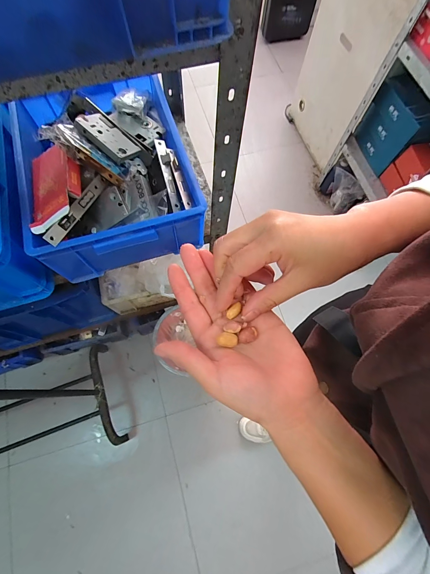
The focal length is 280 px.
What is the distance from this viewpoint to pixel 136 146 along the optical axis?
53.1 centimetres

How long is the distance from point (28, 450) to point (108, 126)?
1122 millimetres

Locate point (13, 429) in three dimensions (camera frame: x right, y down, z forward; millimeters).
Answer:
(-829, 588, 1144)

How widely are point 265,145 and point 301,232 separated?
1.583 metres

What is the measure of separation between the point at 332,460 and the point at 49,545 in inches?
48.76

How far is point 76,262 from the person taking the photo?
49.2cm

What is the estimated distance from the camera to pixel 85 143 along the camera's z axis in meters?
0.475

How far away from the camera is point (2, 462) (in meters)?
1.036

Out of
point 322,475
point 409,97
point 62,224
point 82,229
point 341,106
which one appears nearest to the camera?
point 322,475

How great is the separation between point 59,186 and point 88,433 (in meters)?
0.961

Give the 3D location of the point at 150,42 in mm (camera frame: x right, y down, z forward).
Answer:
(-53, -198, 225)

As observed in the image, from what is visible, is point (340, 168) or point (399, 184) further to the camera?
point (340, 168)

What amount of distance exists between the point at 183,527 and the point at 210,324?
43.65 inches

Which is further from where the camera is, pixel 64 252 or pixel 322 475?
pixel 64 252

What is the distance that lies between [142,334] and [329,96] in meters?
1.346

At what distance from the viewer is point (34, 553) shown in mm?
931

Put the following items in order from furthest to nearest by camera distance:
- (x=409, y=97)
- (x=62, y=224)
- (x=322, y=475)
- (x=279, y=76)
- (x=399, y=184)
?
(x=279, y=76) > (x=399, y=184) > (x=409, y=97) > (x=62, y=224) > (x=322, y=475)

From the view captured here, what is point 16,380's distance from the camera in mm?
1109

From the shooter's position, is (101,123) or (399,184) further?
(399,184)

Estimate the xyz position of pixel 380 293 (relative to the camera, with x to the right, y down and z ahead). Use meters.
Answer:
(0.103, 0.004, 0.172)

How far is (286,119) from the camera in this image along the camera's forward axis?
160.3 centimetres

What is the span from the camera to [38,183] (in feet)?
1.575

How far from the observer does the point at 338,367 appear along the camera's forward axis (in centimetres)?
31.2
